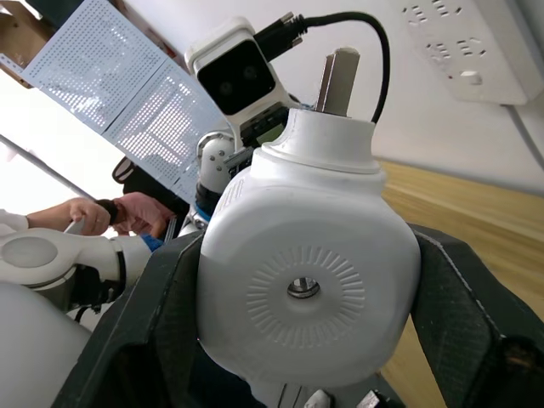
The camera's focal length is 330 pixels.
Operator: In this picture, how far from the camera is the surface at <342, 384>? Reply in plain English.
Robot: The camera sees the surface at <342, 384> at a depth of 3.5 inches.
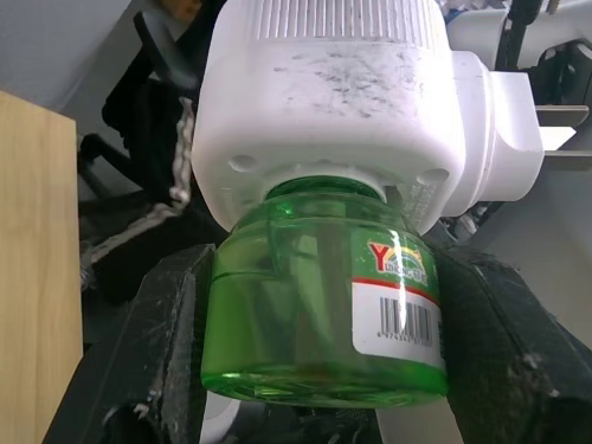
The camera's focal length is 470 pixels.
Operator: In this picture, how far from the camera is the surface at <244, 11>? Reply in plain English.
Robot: The camera sees the surface at <244, 11> at a depth of 4.0 inches.
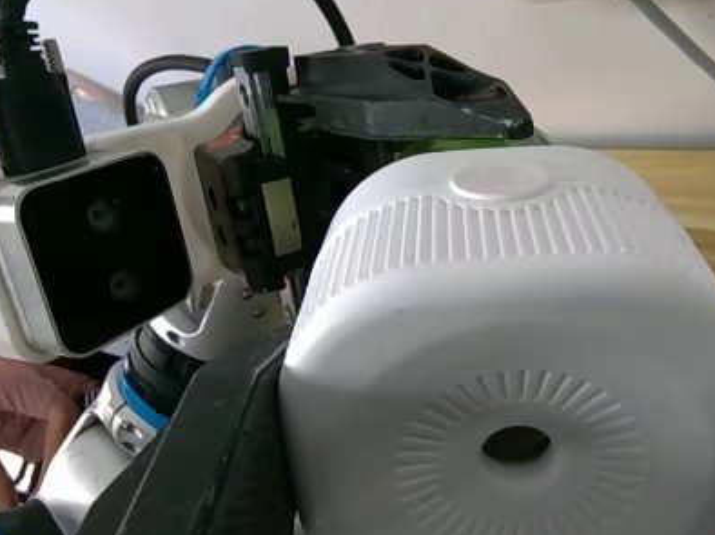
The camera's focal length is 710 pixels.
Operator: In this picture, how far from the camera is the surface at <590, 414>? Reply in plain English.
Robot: The camera sees the surface at <590, 414> at a depth of 3.1 inches.
